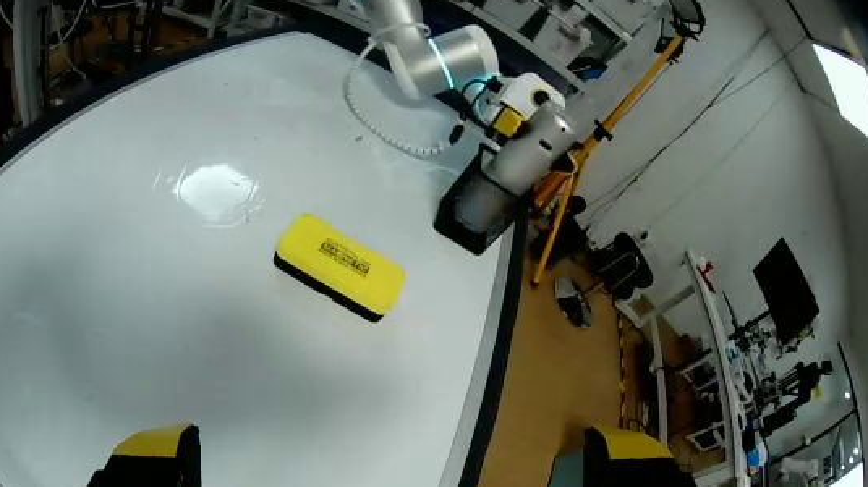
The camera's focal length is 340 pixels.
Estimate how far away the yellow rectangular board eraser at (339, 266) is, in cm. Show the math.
Physical size: about 11.0 cm
Endpoints: (283, 234), (396, 300)
Apparent size = sqrt((396 - 283)^2 + (300 - 234)^2) = 131 px
Distance from the camera = focal length * physical size / apparent size = 340 * 11.0 / 131 = 28.5 cm
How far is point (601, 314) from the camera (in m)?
2.051
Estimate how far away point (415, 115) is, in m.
0.560
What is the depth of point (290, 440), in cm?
21.2
